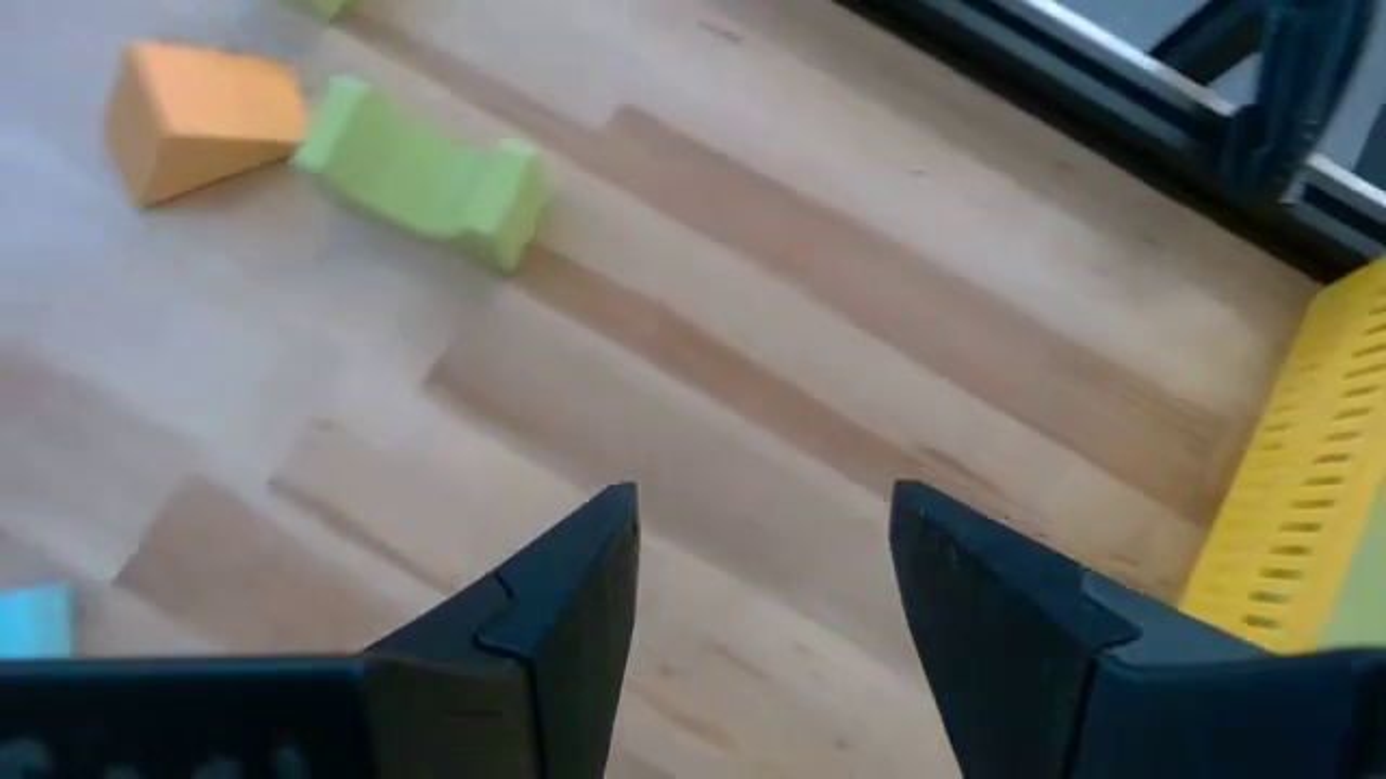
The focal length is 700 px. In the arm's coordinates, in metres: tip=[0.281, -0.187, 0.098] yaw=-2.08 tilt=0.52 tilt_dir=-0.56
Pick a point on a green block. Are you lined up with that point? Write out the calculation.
Green block: at (423, 176)
Where the gripper would land: (728, 508)
Gap right in the picture ≈ -0.095 m
Gap up in the picture ≈ 0.098 m
Picture right, in the arm's axes = (cos(yaw), sin(yaw)) = (cos(-2.08), sin(-2.08)) = (-0.487, -0.873)
Picture up, in the arm's axes = (-sin(yaw), cos(yaw)) = (0.873, -0.487)
Move = gap right × picture right + gap up × picture up = -0.095 × (-0.487, -0.873) + 0.098 × (0.873, -0.487) = (0.132, 0.035) m
New position = tip + move = (0.281, -0.187) + (0.132, 0.035) = (0.413, -0.152) m
Distance to move = √(0.132² + 0.035²) = 0.137 m
Lined up (within 0.02 m)? 0.137 ≥ 0.02, so no
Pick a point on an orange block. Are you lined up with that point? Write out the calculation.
Orange block: at (206, 120)
Where the gripper would land: (728, 508)
Gap right in the picture ≈ -0.151 m
Gap up in the picture ≈ 0.107 m
Picture right, in the arm's axes = (cos(yaw), sin(yaw)) = (cos(-2.08), sin(-2.08)) = (-0.487, -0.873)
Picture up, in the arm's axes = (-sin(yaw), cos(yaw)) = (0.873, -0.487)
Move = gap right × picture right + gap up × picture up = -0.151 × (-0.487, -0.873) + 0.107 × (0.873, -0.487) = (0.167, 0.080) m
New position = tip + move = (0.281, -0.187) + (0.167, 0.080) = (0.448, -0.107) m
Distance to move = √(0.167² + 0.080²) = 0.185 m
Lined up (within 0.02 m)? 0.185 ≥ 0.02, so no
